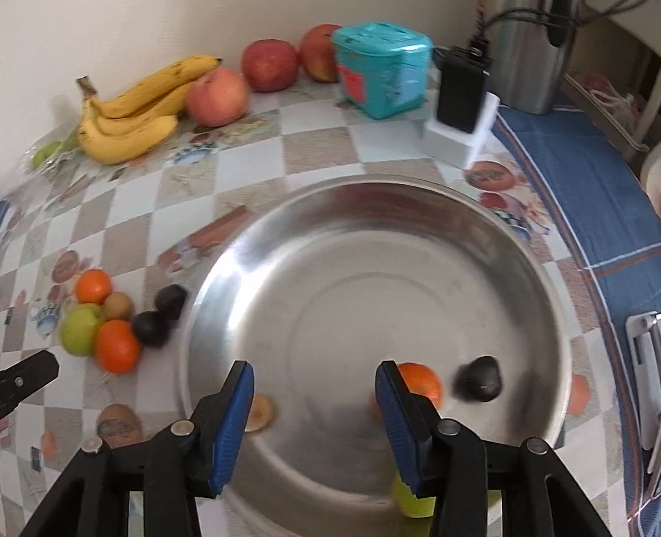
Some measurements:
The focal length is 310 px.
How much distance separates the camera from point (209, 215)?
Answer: 24.9 cm
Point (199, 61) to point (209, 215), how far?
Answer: 22.5 cm
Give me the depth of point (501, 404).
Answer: 15.5 cm
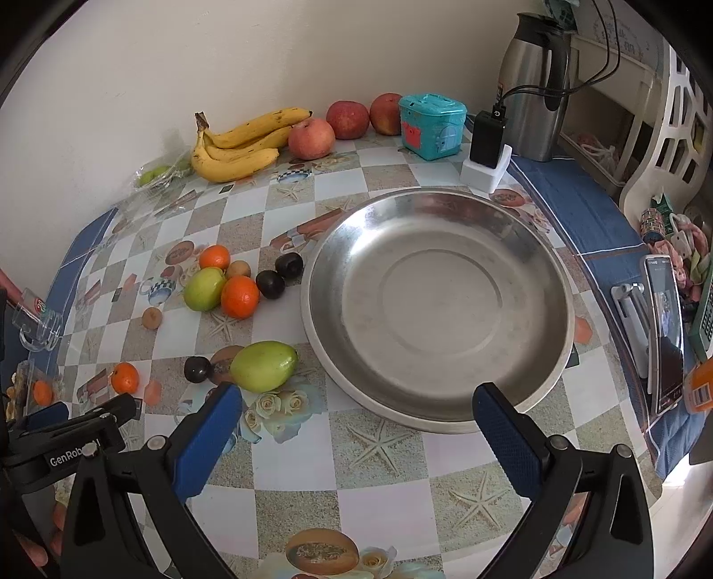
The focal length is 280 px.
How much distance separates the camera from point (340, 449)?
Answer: 17.9 cm
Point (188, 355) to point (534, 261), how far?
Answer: 34.9 cm
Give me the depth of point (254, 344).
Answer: 19.8 cm
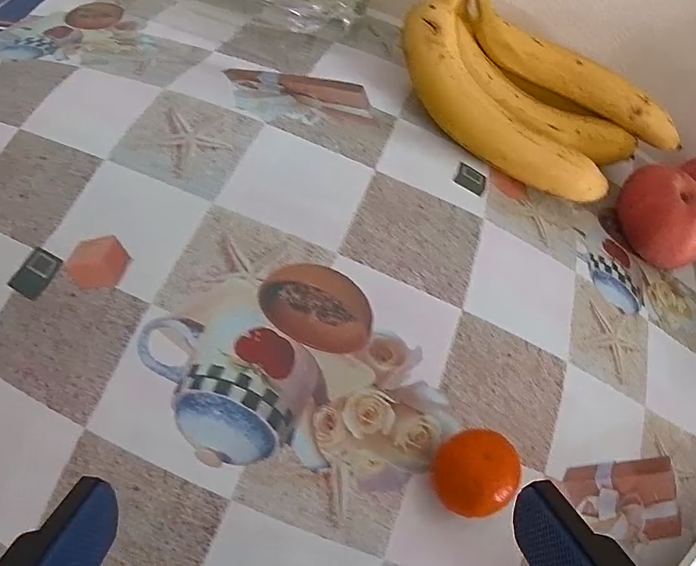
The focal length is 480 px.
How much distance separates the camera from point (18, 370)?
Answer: 16.5 cm
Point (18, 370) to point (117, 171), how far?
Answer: 11.1 cm
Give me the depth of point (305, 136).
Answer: 26.0 cm
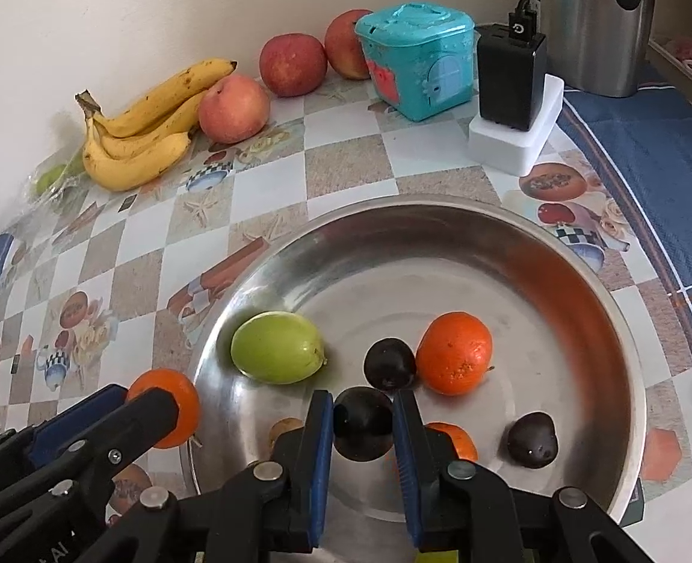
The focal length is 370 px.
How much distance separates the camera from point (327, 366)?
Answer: 20.3 cm
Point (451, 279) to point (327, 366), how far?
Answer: 8.6 cm
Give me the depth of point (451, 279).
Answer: 20.6 cm
